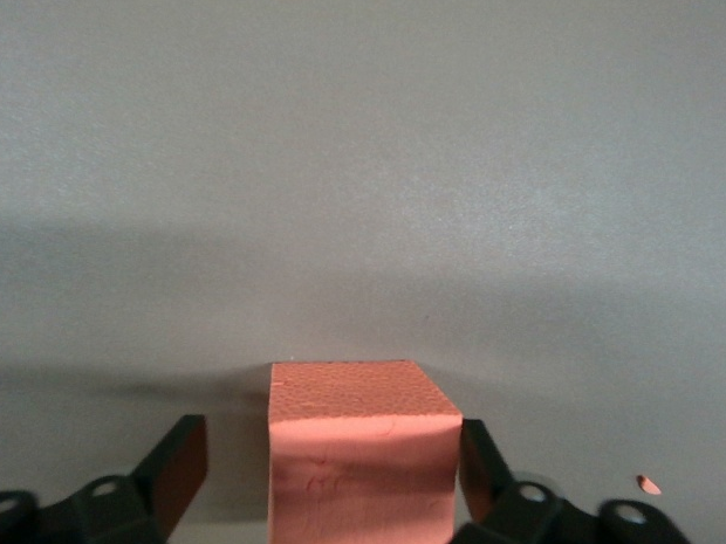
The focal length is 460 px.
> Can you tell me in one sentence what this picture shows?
An orange-pink block sits between the two dark fingers of a gripper on a plain grey surface, with a small orange-pink fragment lying off to the right.
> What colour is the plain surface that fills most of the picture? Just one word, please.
Grey
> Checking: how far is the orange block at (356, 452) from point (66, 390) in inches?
4.5 inches
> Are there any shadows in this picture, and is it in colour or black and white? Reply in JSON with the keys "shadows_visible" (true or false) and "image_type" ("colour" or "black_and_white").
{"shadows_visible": true, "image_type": "colour"}
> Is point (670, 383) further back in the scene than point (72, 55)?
Yep
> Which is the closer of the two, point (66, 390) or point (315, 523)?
Point (315, 523)
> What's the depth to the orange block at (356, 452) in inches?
5.2 inches
